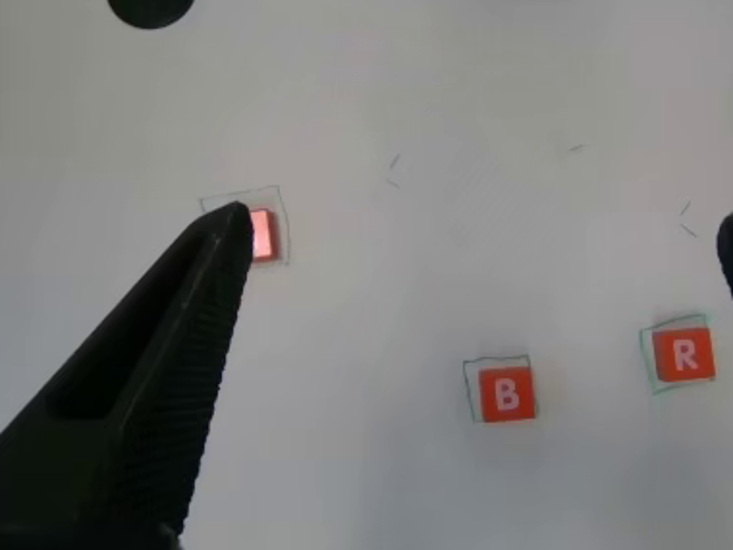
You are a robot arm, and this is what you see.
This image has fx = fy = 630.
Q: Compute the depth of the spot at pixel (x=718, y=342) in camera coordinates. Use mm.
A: It's about 362 millimeters away.
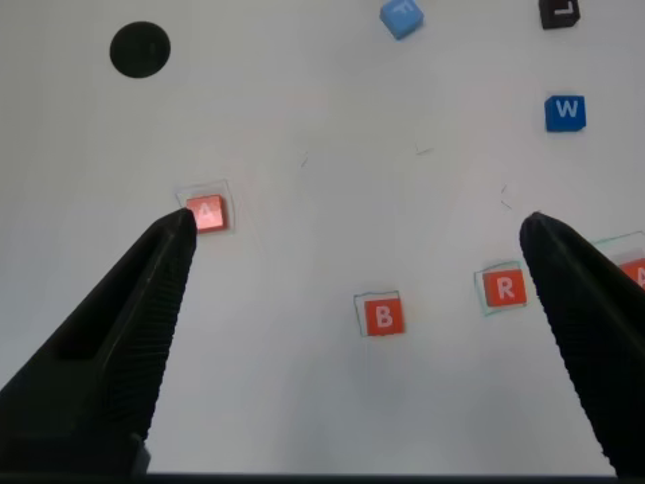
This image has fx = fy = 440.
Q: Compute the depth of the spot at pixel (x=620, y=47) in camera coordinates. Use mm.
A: It's about 416 millimeters away.
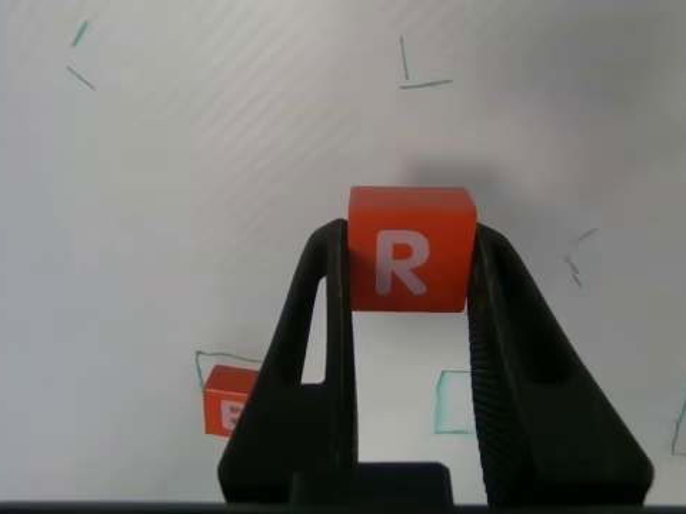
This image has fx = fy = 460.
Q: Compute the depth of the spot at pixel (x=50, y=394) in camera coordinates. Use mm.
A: It's about 231 millimeters away.
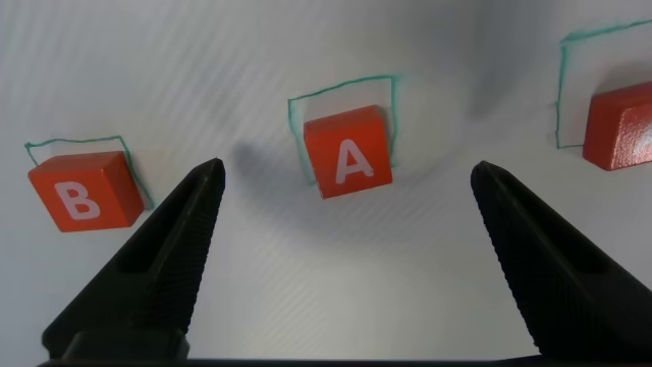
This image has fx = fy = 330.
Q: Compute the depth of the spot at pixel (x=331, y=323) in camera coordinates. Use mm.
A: It's about 194 millimeters away.
